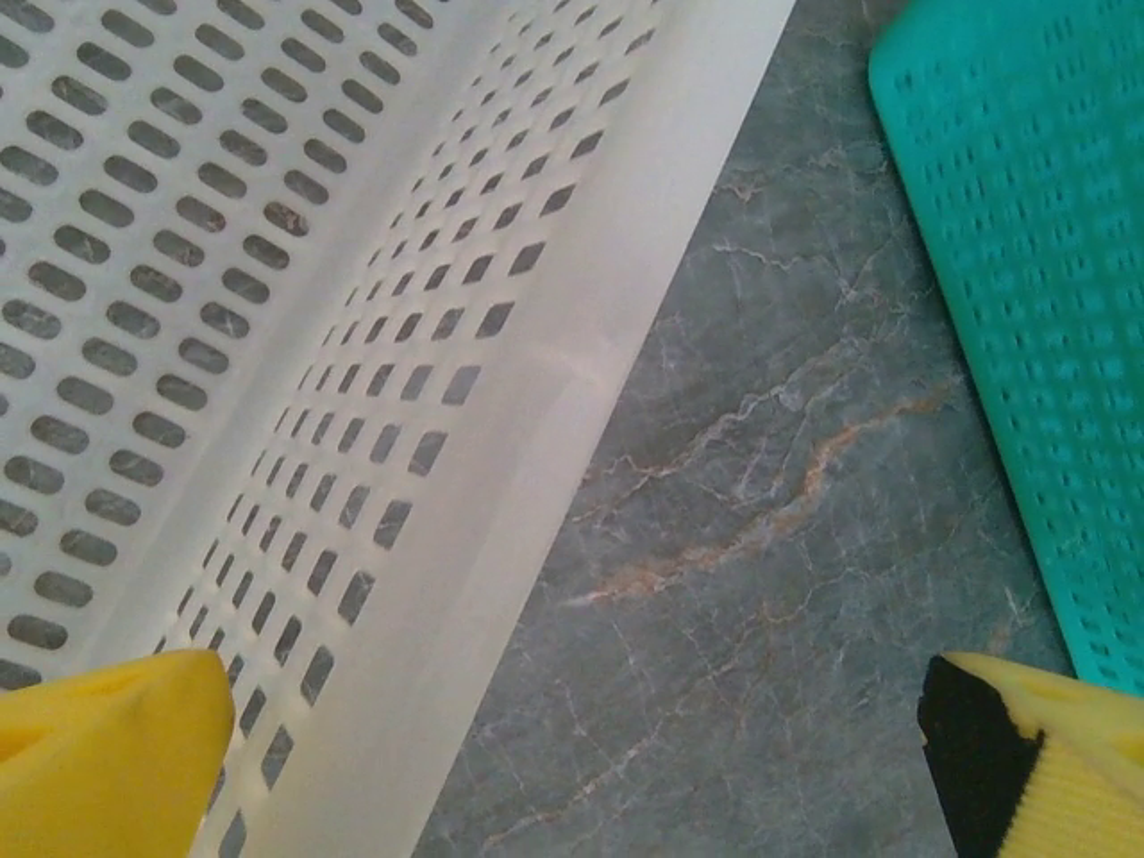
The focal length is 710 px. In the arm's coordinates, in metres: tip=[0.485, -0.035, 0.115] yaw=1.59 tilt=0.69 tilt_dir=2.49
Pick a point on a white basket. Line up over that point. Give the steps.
White basket: at (215, 358)
Going straight down, the gripper lands at: (407, 593)
Offset right in the image ≈ -0.045 m
Offset up in the image ≈ 0.058 m
Image right, in the arm's axes = (cos(yaw), sin(yaw)) = (cos(1.59), sin(1.59)) = (-0.019, 1.000)
Image up, in the arm's axes = (-sin(yaw), cos(yaw)) = (-1.000, -0.019)
Move = offset right · image right + offset up · image up = -0.045 · (-0.019, 1.000) + 0.058 · (-1.000, -0.019) = (-0.057, -0.046) m
New position = tip + move = (0.485, -0.035) + (-0.057, -0.046) = (0.428, -0.081) m
Distance to move = √((-0.057)² + (-0.046)²) = 0.073 m
Lined up already (within 0.02 m)? 0.073 ≥ 0.02, so no
